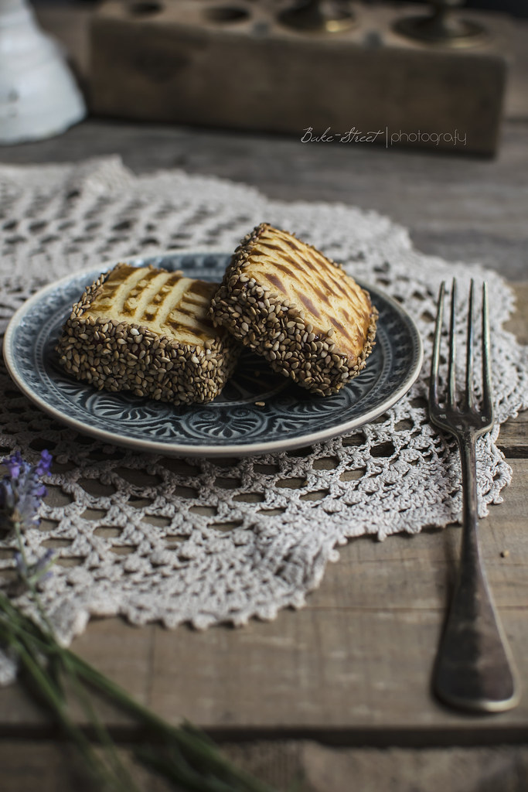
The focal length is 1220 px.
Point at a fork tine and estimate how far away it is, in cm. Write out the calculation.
Location: (485, 356)
Edge pixels: (484, 284), (490, 421)
Size in pixels = √((490 - 484)² + (421 - 284)²) = 137 px
Physical size ≈ 5.1 cm
Distance from the camera = focal length · physical size / size in pixels = 1220 · 5.1 / 137 = 45.4 cm
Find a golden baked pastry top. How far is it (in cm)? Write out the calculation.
Location: (310, 287)
Edge pixels: (253, 236), (367, 334)
Size in pixels = √((367 - 253)² + (334 - 236)²) = 150 px
Physical size ≈ 5.3 cm
Distance from the camera = focal length · physical size / size in pixels = 1220 · 5.3 / 150 = 43.1 cm
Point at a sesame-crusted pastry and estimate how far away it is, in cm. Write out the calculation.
Location: (148, 336)
Edge pixels: (69, 318), (235, 359)
Size in pixels = √((235 - 69)² + (359 - 318)²) = 171 px
Physical size ≈ 5.9 cm
Distance from the camera = focal length · physical size / size in pixels = 1220 · 5.9 / 171 = 42.1 cm
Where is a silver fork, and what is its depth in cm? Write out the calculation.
Location: (470, 603)
Edge pixels: (454, 281), (476, 711)
Size in pixels = √((476 - 454)² + (711 - 281)²) = 431 px
Physical size ≈ 12.6 cm
Distance from the camera = focal length · physical size / size in pixels = 1220 · 12.6 / 431 = 35.7 cm
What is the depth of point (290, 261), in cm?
43.1
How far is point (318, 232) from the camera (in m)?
0.567
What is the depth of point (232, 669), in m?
0.353
